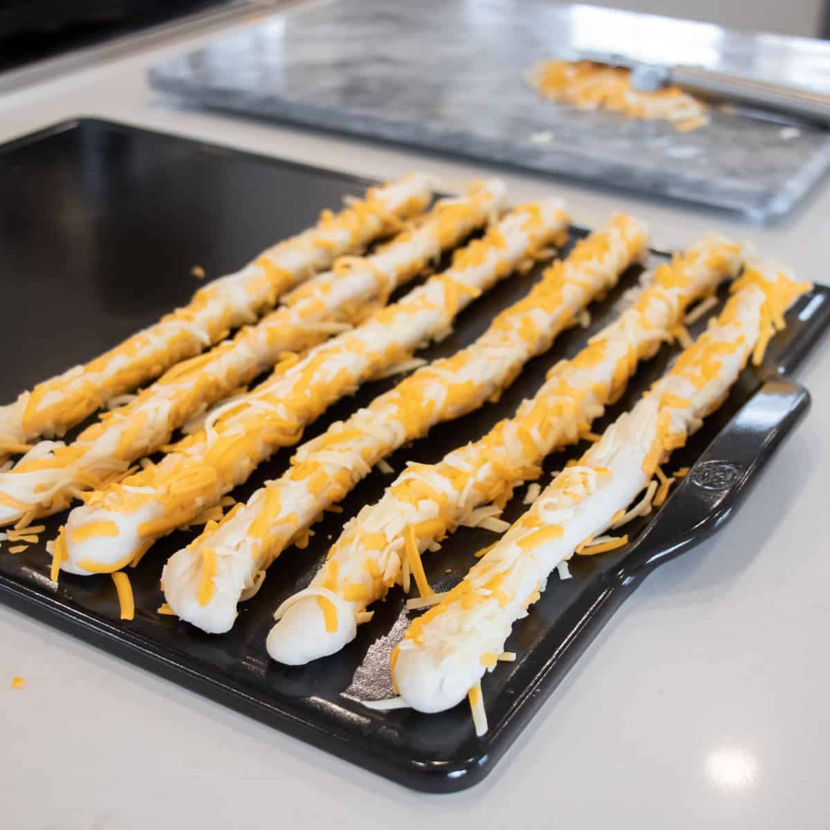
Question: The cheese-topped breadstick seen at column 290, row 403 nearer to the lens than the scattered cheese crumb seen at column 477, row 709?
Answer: No

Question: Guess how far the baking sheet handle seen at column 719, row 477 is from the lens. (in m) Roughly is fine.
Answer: 0.64 meters

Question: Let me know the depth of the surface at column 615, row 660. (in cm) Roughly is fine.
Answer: 60 centimeters

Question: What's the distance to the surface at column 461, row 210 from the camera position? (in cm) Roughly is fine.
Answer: 85 centimeters

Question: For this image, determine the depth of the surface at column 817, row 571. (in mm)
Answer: 633 millimeters

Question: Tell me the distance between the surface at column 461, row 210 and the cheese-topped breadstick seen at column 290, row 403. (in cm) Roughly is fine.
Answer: 21 centimeters

